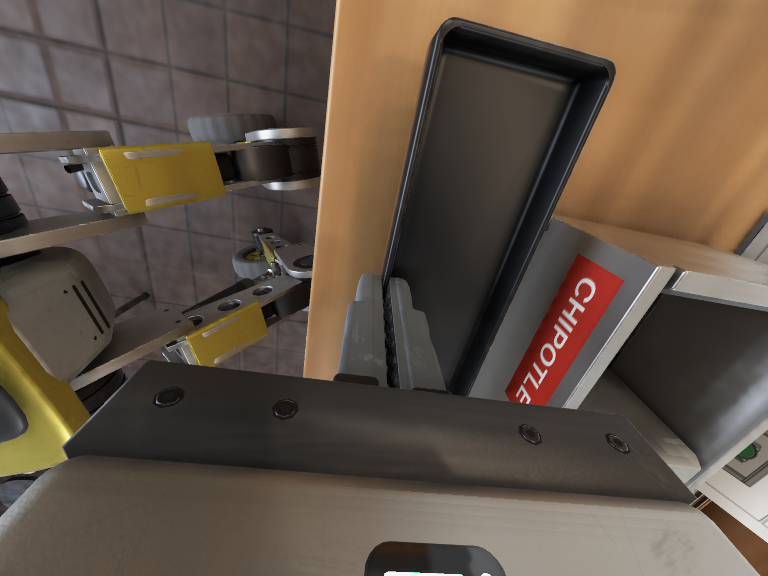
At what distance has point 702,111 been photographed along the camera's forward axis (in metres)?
0.16

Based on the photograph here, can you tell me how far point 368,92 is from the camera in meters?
0.15

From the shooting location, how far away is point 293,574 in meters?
0.04

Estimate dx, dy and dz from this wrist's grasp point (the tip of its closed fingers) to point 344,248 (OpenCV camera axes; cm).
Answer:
(-2.4, -2.8, 4.0)

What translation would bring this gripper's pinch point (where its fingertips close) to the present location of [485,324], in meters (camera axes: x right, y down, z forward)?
(0.058, 0.018, 0.012)

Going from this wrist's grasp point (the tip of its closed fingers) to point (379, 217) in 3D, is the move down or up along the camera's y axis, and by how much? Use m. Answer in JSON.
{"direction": "up", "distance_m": 0.046}

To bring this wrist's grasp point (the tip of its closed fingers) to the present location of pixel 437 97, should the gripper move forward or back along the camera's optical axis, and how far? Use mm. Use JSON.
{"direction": "back", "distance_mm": 33}

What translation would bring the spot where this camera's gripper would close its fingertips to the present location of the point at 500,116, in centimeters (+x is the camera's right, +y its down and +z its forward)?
(5.0, -7.5, -2.9)

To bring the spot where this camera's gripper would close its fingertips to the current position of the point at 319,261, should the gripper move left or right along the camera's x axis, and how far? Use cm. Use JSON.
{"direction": "left", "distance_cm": 4.2}

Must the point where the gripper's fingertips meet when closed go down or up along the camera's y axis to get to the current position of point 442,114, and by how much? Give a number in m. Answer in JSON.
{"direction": "up", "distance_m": 0.075}

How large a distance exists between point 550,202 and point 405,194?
0.204 feet

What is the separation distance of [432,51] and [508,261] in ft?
0.32

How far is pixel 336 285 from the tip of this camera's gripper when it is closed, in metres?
0.06

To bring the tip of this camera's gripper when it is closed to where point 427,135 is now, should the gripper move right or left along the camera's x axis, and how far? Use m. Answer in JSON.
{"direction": "right", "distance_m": 0.020}

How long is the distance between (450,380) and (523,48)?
17.2 centimetres

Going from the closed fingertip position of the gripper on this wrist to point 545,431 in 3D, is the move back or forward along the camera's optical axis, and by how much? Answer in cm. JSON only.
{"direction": "back", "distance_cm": 8.9}

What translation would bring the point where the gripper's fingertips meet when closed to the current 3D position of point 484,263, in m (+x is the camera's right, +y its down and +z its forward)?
(0.055, -0.015, 0.003)

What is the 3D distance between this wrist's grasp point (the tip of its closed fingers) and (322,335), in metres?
0.09

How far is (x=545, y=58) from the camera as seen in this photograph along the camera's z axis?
10.5 cm

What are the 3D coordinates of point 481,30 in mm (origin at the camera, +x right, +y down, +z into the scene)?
(32, -84, 96)
